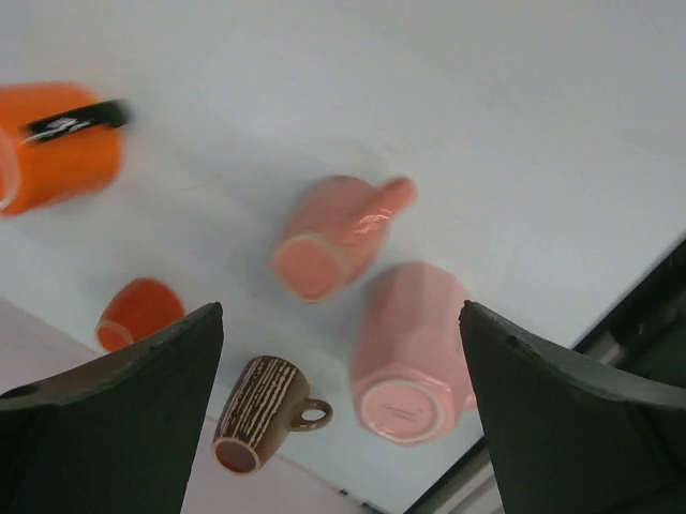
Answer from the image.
Depth of the small pink mug @ [332, 237] from the viewer?
A: 49.0 in
B: 16.0 in
C: 28.0 in
D: 9.2 in
D: 9.2 in
is the large pink mug @ [413, 352] behind the brown striped mug @ [264, 412] depth-wise
A: No
B: Yes
A: No
How far does the camera sit from the spot at [428, 320]?
A: 2.2 in
B: 10.0 in
C: 4.7 in
B: 10.0 in
Where along the depth axis is the small orange cup @ [139, 313], counting from the camera?
A: 14.0 in
B: 7.0 in
A: 14.0 in
Between the spot at [562, 261] and the spot at [90, 228], which is further from where the shot was taken?
A: the spot at [90, 228]
B: the spot at [562, 261]
A: the spot at [90, 228]
Taking depth into account, what's the distance between the spot at [406, 139] and the small pink mug @ [332, 237]?
A: 3.8 in
B: 1.7 in
C: 8.4 in
D: 18.3 in
A: 3.8 in
Estimate the true distance between the large pink mug @ [413, 352] and the orange mug @ [59, 146].
A: 10.5 in
B: 15.4 in
C: 7.2 in
D: 4.9 in
A: 10.5 in
Next, the distance between the brown striped mug @ [264, 412] and the small orange cup @ [139, 313].
A: 5.3 in
B: 9.5 in
C: 1.7 in
D: 3.0 in
A: 5.3 in
